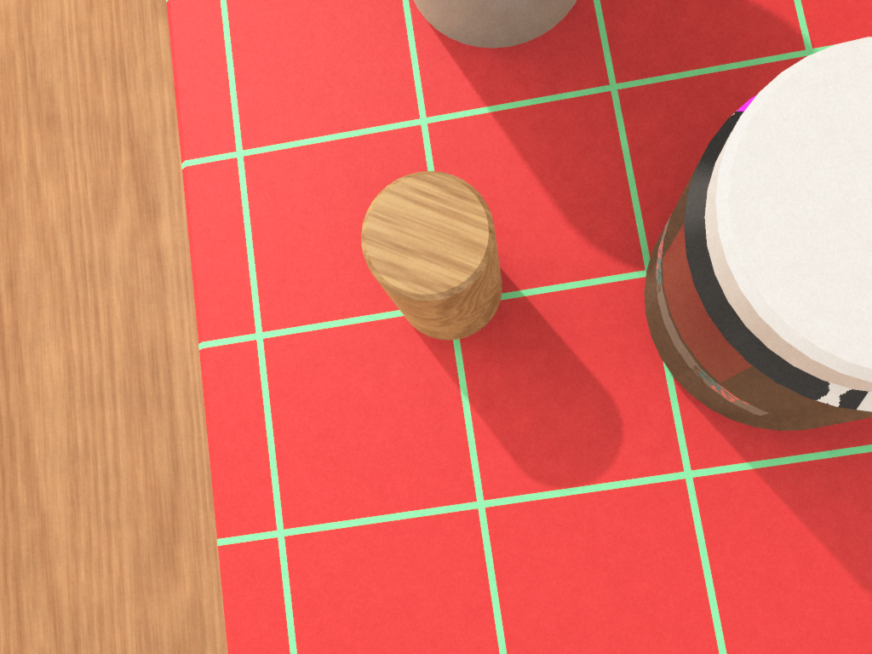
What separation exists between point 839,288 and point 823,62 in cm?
4.5

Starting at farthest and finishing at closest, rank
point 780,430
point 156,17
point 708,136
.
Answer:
point 156,17, point 708,136, point 780,430

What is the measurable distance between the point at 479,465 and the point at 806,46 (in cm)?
16.2

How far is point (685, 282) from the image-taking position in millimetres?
196

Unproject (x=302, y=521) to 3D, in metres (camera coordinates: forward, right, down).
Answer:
(0.263, -0.039, 0.057)

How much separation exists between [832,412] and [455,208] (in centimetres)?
9.5

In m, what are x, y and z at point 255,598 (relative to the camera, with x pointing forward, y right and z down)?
(0.261, -0.053, 0.079)

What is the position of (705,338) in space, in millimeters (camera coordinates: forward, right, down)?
(200, 60, 3)

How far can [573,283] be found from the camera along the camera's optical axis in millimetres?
267

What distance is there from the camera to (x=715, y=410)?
0.248 meters

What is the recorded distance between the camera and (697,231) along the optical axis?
7.42 inches

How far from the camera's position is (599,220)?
269mm

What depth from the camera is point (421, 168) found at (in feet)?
0.912

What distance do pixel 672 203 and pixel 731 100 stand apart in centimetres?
3.8

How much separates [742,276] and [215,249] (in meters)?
0.170

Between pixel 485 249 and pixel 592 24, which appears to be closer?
pixel 485 249

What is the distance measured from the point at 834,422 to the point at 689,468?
4.9 centimetres

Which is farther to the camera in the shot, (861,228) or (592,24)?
(592,24)

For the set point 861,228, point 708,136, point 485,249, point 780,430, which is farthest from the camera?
point 708,136

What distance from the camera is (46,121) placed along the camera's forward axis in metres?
1.172

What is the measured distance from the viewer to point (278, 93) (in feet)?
0.943

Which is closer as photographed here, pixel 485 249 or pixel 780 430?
pixel 485 249

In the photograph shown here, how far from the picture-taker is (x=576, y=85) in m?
0.277
